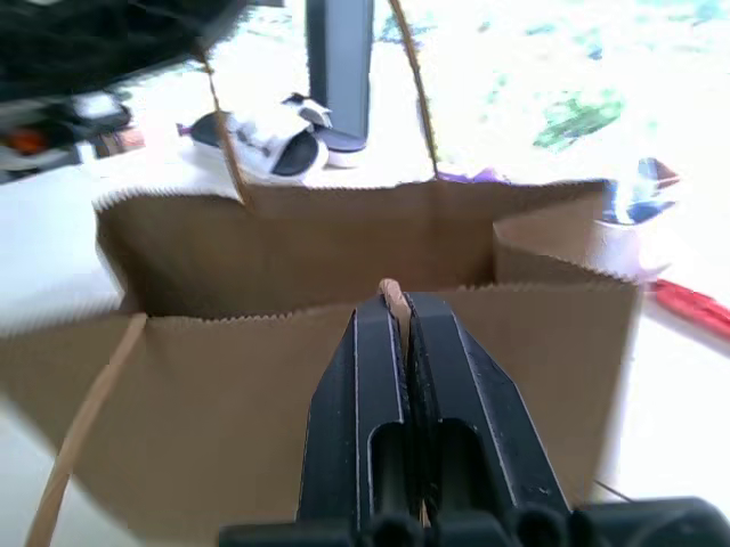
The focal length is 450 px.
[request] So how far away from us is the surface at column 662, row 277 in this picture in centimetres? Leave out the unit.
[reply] 38.9
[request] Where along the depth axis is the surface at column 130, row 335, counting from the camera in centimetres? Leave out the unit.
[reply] 12.6
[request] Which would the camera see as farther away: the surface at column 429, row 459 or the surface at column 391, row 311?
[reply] surface at column 391, row 311
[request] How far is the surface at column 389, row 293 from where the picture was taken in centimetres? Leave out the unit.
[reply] 9.1
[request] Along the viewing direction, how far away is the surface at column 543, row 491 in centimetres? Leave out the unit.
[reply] 5.6
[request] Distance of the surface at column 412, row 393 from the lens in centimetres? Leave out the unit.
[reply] 7.3
